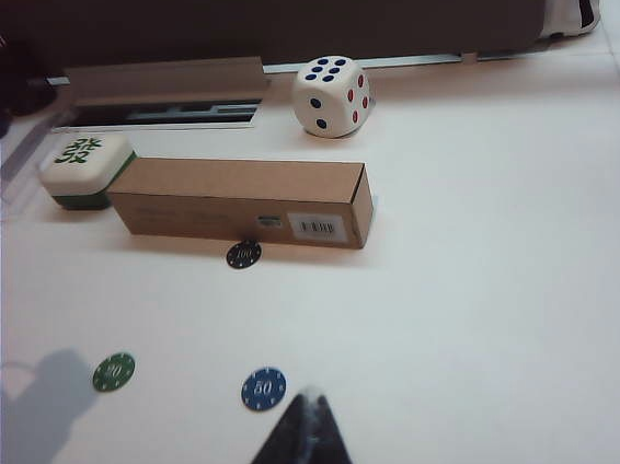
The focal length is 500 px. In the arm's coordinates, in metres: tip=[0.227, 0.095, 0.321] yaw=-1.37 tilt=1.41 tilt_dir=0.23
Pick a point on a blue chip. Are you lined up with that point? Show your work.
Blue chip: pixel (264, 390)
Where the gripper would land if lowered straight down: below the picture
Error right in the picture: about -0.129 m
Error up in the picture: about 0.170 m
Picture right, in the arm's axes = (cos(yaw), sin(yaw)) = (cos(-1.37), sin(-1.37)) = (0.199, -0.980)
Picture up, in the arm's axes = (-sin(yaw), cos(yaw)) = (0.980, 0.199)
Move = error right * picture right + error up * picture up = -0.129 * (0.199, -0.980) + 0.170 * (0.980, 0.199) = (0.141, 0.160) m
Target = tip + move = (0.227, 0.095) + (0.141, 0.160) = (0.368, 0.255) m
Distance to move = sqrt(0.141^2 + 0.160^2) = 0.213 m
Lined up (within 0.02 m)? 0.213 >= 0.02, so no
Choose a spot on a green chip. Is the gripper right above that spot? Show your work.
Green chip: pixel (115, 371)
Where the gripper would land if lowered straight down: below the picture
Error right in the picture: about -0.277 m
Error up in the picture: about 0.198 m
Picture right, in the arm's axes = (cos(yaw), sin(yaw)) = (cos(-1.37), sin(-1.37)) = (0.199, -0.980)
Picture up, in the arm's axes = (-sin(yaw), cos(yaw)) = (0.980, 0.199)
Move = error right * picture right + error up * picture up = -0.277 * (0.199, -0.980) + 0.198 * (0.980, 0.199) = (0.139, 0.311) m
Target = tip + move = (0.227, 0.095) + (0.139, 0.311) = (0.366, 0.406) m
Distance to move = sqrt(0.139^2 + 0.311^2) = 0.341 m
Lined up (within 0.02 m)? 0.341 >= 0.02, so no
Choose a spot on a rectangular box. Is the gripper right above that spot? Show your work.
Rectangular box: pixel (271, 201)
Where the gripper would land if lowered straight down: below the picture
Error right in the picture: about -0.130 m
Error up in the picture: about 0.340 m
Picture right, in the arm's axes = (cos(yaw), sin(yaw)) = (cos(-1.37), sin(-1.37)) = (0.199, -0.980)
Picture up, in the arm's axes = (-sin(yaw), cos(yaw)) = (0.980, 0.199)
Move = error right * picture right + error up * picture up = -0.130 * (0.199, -0.980) + 0.340 * (0.980, 0.199) = (0.307, 0.195) m
Target = tip + move = (0.227, 0.095) + (0.307, 0.195) = (0.534, 0.290) m
Distance to move = sqrt(0.307^2 + 0.195^2) = 0.364 m
Lined up (within 0.02 m)? 0.364 >= 0.02, so no
